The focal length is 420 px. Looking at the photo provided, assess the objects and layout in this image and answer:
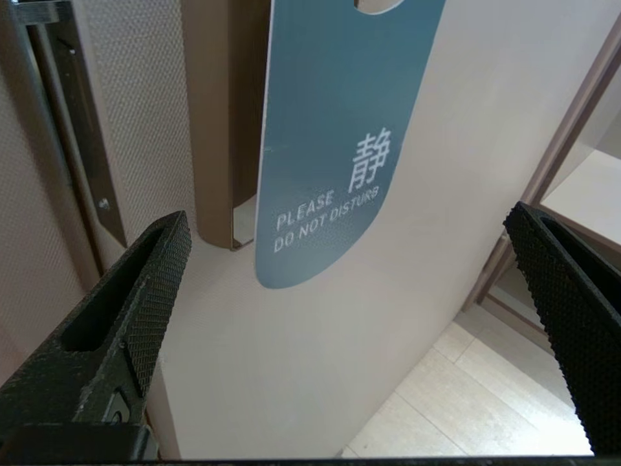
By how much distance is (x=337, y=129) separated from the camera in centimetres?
16.1

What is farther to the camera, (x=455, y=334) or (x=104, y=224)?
(x=455, y=334)

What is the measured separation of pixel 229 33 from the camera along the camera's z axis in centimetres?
13.4

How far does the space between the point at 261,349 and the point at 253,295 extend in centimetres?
7.7

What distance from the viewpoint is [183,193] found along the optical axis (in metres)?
0.19

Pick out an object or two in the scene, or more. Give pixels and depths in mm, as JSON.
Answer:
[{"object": "sign", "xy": [318, 129], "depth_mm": 153}]

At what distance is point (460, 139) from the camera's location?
449mm

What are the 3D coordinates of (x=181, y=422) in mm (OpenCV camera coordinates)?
(-96, 140, 308)

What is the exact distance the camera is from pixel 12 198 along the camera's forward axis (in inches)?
6.49

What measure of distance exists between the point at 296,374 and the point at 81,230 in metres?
0.30

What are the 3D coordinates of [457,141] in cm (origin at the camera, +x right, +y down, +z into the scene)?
(15.3, -9.6, 44.7)

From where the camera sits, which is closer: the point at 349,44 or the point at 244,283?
the point at 349,44

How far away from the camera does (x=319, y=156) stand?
0.16 m

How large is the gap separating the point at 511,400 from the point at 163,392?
104.1 cm

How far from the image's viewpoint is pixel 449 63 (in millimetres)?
335

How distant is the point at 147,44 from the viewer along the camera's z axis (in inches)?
5.58

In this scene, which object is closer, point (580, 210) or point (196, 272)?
point (196, 272)

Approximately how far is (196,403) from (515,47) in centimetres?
44.9
